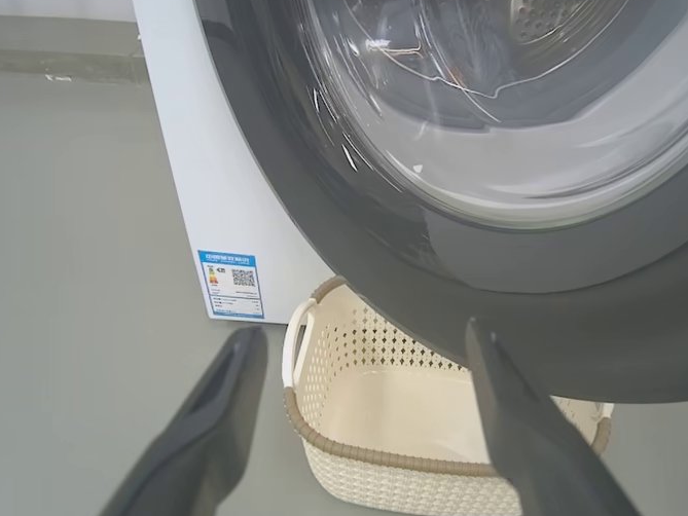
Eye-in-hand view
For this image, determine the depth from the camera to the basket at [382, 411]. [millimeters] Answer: Maybe 565 millimeters.
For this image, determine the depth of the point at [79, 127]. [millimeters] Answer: Maybe 1059 millimeters.
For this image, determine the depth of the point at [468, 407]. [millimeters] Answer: Maybe 566 millimeters.
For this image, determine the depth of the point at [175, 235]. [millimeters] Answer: Maybe 788 millimeters.
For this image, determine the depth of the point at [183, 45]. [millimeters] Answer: Maybe 417 millimeters.
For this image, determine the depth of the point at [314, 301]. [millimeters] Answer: Maybe 496 millimeters.
